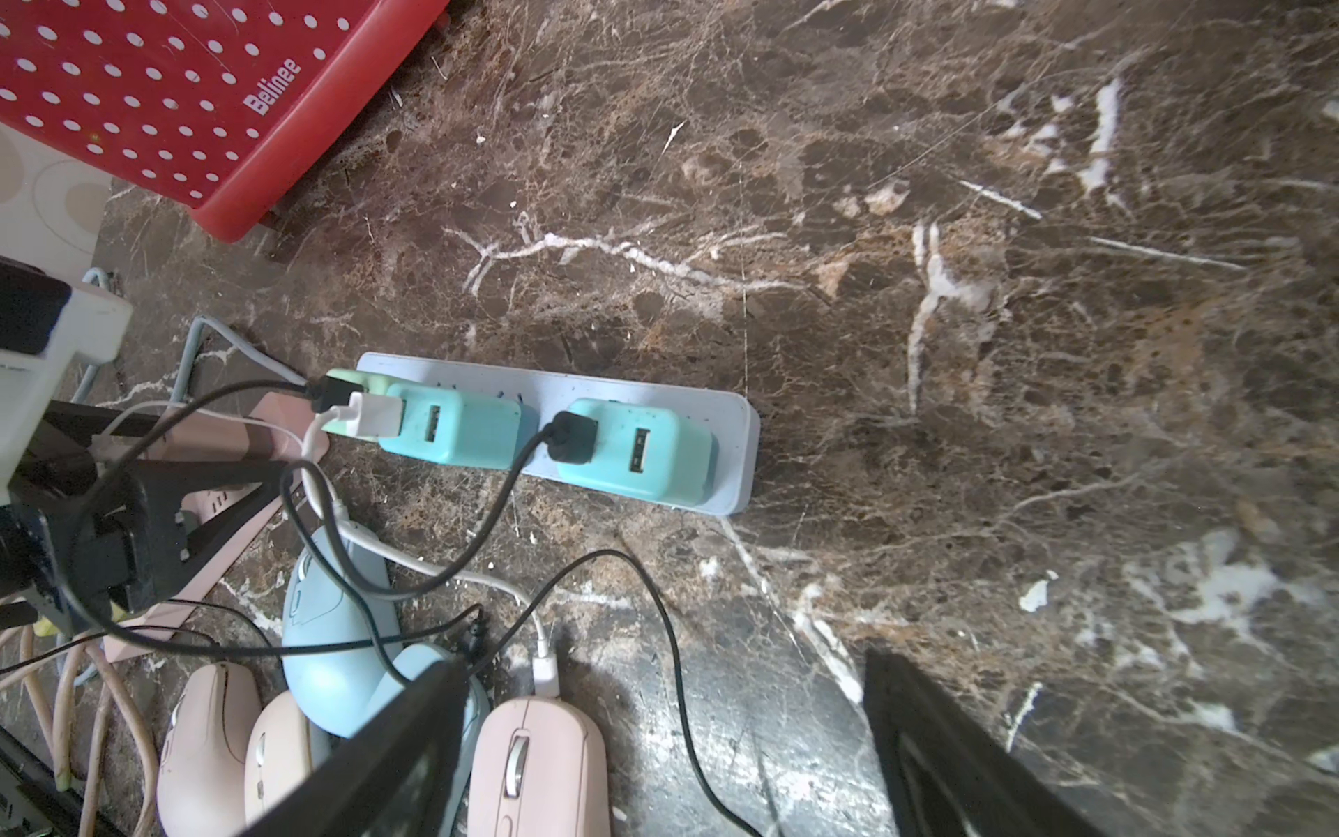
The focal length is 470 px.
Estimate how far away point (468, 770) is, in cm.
22.5
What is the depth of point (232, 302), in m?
0.39
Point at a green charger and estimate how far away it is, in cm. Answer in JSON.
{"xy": [450, 435], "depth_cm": 16.8}
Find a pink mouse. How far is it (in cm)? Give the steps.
Position in the image: (537, 759)
Opposite edges: (472, 765), (607, 765)
Size in pixels = 607 - 472 = 135 px
Actual size: about 5.8 cm
Distance from the camera = focal length * actual size / size in pixels = 470 * 5.8 / 135 = 20.2 cm
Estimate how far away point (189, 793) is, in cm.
26.3
